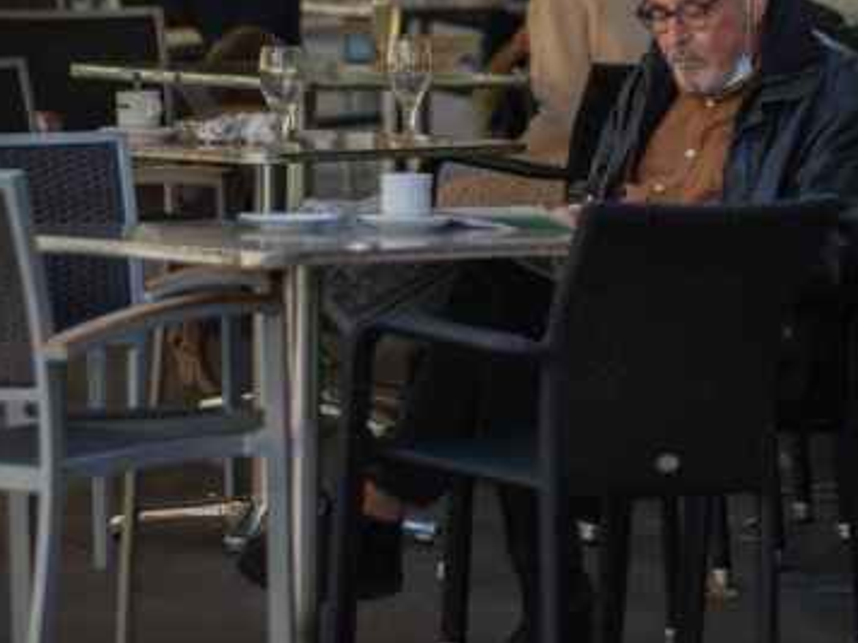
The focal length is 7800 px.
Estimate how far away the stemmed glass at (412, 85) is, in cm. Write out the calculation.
Edges: (409, 34), (409, 136)
Physical size: about 22.7 cm
Size in pixels = 136 - 34 = 102 px
Distance from the camera = focal length * physical size / size in pixels = 7800 * 22.7 / 102 = 1735.9 cm
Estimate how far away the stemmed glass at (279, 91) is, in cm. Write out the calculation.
Edges: (276, 43), (291, 139)
Physical size: about 21.1 cm
Size in pixels = sqrt((291 - 276)^2 + (139 - 43)^2) = 97 px
Distance from the camera = focal length * physical size / size in pixels = 7800 * 21.1 / 97 = 1696.7 cm
